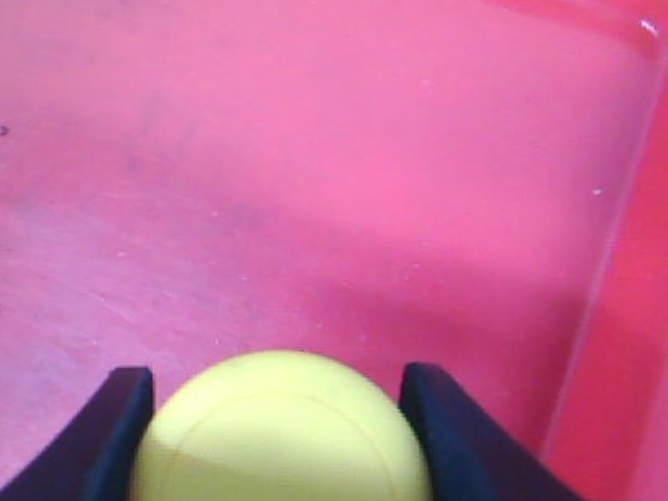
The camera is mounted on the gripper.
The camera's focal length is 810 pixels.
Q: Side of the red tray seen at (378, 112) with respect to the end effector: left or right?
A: right
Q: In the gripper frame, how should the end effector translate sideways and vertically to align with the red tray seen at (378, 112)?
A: right by 28 mm, up by 22 mm
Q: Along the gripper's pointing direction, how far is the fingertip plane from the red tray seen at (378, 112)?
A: about 111 mm
